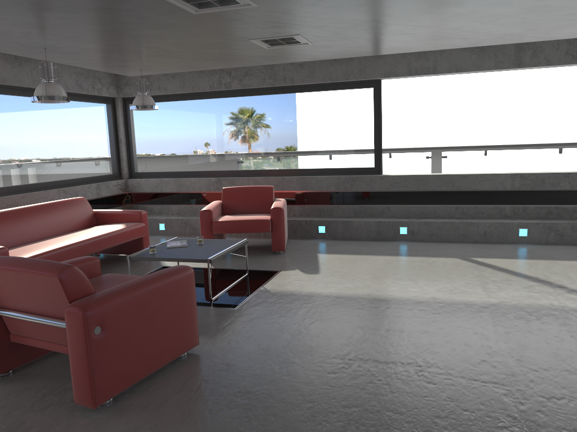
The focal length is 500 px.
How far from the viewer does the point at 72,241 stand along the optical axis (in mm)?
5712

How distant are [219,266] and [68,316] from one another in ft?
11.5

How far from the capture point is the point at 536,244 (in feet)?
22.8

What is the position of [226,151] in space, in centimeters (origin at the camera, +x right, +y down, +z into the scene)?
(-109, -115, 881)

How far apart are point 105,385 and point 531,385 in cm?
261

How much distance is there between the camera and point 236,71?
833 centimetres

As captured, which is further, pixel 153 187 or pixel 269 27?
pixel 153 187

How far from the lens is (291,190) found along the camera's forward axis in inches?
330

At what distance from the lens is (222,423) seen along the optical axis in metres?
2.82

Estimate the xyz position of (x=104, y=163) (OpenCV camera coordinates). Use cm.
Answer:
(-329, -93, 894)

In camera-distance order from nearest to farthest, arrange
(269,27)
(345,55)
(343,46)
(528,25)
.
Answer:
1. (269,27)
2. (528,25)
3. (343,46)
4. (345,55)

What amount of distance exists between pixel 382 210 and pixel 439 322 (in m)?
3.91

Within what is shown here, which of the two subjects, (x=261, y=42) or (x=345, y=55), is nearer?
(x=261, y=42)

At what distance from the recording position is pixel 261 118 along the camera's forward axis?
854 centimetres

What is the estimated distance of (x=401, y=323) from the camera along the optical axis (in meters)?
4.23

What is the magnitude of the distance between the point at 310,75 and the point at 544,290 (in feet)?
15.7

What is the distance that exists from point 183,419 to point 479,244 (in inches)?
212

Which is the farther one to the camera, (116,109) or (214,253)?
(116,109)

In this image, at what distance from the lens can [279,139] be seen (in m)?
8.50

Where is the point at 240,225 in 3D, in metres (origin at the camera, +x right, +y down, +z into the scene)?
(-0.65, 0.13, 6.83)

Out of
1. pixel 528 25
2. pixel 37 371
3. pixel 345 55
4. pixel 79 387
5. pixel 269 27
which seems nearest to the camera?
pixel 79 387

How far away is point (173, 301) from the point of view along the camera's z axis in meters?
3.53

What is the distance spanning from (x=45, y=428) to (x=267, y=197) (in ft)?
16.9
